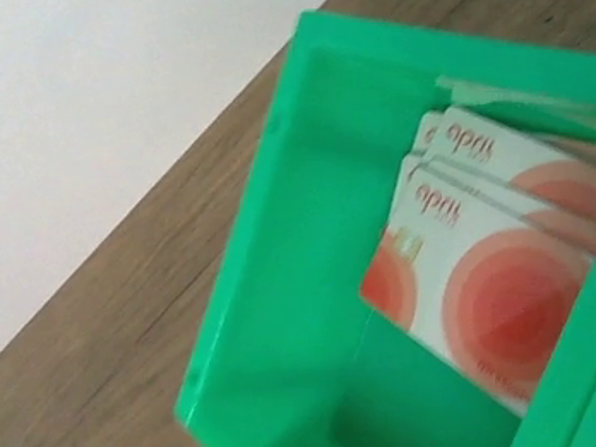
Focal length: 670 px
Need depth of the surface at 17,307 from the camera. Measure in m. No need to be exact.
About 0.45 m
Need depth of the surface at 163,134 from the camera. Measure in m. No need to be exact.
About 0.35 m
If I drew a straight line from the surface at 579,79 to the surface at 184,362, how long would it be in m? No need to be exact.
About 0.26 m
From this vantage point, how far off is the surface at 218,312 in m? No need to be exact.
About 0.22 m
How far back from the lens is the surface at 518,180 in m? No need to be exact.
About 0.22 m
Which is at a greater distance from the camera, the surface at 235,98 or the surface at 579,79?
The surface at 235,98
Work out how far the surface at 184,362 is from the camera's viewpoint. Measure in m. No need to be exact.
About 0.35 m
